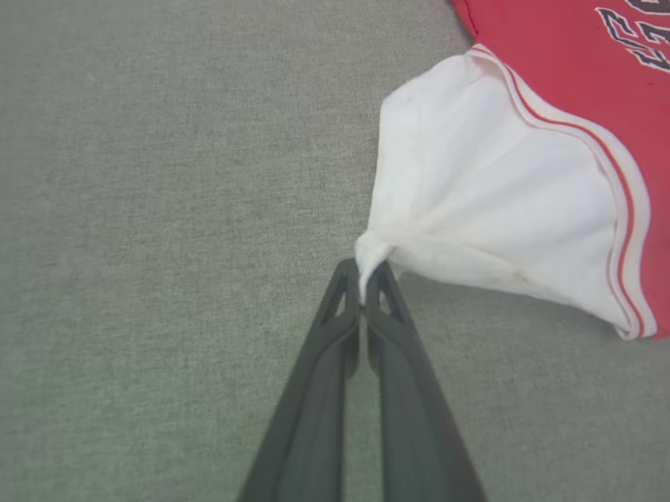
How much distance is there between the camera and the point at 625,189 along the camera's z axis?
133 mm

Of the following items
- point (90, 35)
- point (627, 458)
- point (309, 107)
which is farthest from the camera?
point (90, 35)

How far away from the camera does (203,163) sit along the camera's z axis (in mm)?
174

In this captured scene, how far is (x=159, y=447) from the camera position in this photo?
0.13 meters

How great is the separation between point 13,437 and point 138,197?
10.2 centimetres

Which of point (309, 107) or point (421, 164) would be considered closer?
point (421, 164)

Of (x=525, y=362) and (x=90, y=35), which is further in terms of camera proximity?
(x=90, y=35)

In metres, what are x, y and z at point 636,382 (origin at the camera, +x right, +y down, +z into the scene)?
(0.123, 0.054, 0.128)

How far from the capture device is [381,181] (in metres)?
0.14

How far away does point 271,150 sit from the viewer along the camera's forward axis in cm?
17.4

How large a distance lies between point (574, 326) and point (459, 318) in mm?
50

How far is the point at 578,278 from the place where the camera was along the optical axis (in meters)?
0.13

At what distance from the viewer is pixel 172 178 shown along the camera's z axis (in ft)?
0.56

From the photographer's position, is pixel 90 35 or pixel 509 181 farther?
pixel 90 35

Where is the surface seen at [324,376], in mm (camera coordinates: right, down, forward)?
(-2, 24, 68)

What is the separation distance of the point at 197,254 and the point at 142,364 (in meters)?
0.05

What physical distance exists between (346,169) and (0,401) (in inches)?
6.46

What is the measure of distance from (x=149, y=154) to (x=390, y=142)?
117mm

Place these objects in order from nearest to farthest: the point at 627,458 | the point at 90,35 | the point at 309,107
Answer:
the point at 627,458, the point at 309,107, the point at 90,35

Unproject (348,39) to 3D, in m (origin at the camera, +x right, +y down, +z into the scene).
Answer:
(0.008, -0.128, 0.209)

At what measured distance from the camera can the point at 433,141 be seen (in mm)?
146

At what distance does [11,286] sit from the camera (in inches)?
6.23

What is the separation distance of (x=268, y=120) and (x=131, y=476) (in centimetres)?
15.9
